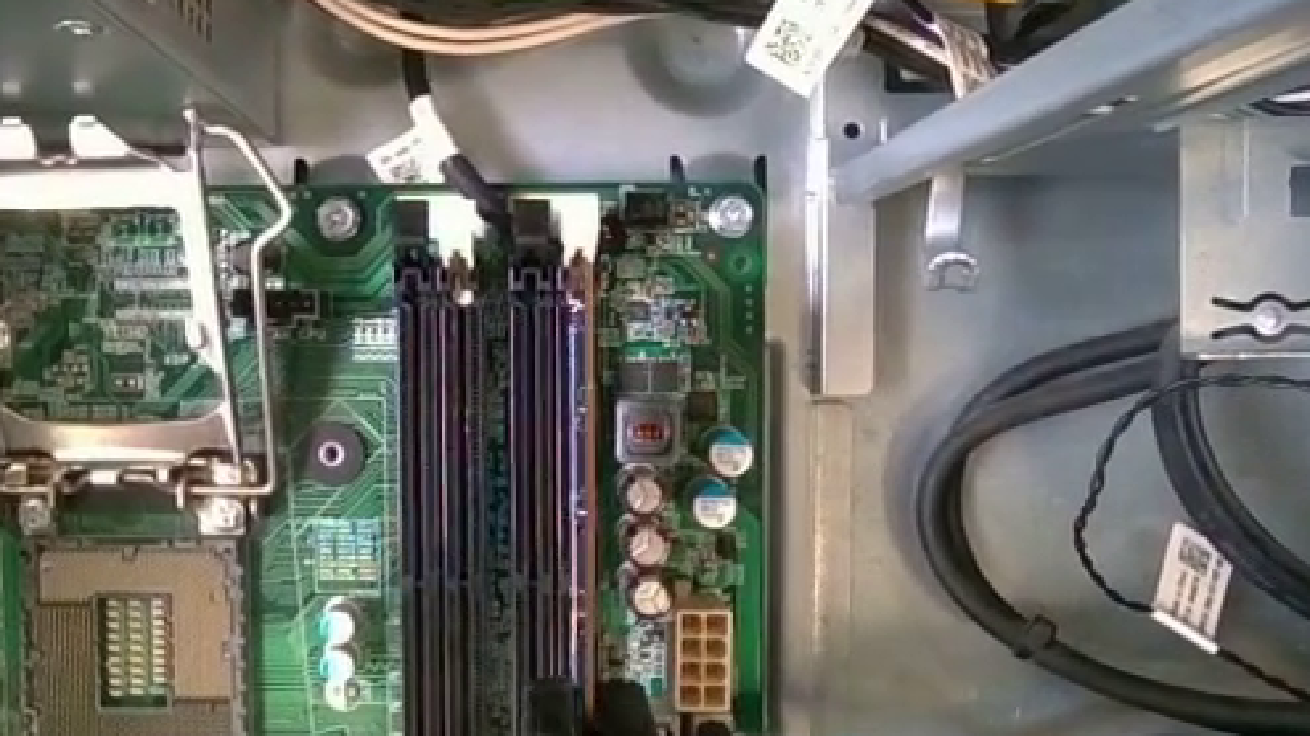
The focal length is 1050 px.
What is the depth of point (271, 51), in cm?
19.7
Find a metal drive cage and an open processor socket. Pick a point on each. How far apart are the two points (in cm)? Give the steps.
Metal drive cage: pixel (1149, 38), depth ≈ 9.5 cm
Open processor socket: pixel (138, 657), depth ≈ 19.6 cm
Gap across the image ≈ 15.3 cm
Depth gap = 19.6 − 9.5 = 10.1 cm
Straight-line distance = √(gap across the image² + depth gap²) = √(15.3² + 10.1²) = 18.3 cm
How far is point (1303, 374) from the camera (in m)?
0.152
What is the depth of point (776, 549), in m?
0.205
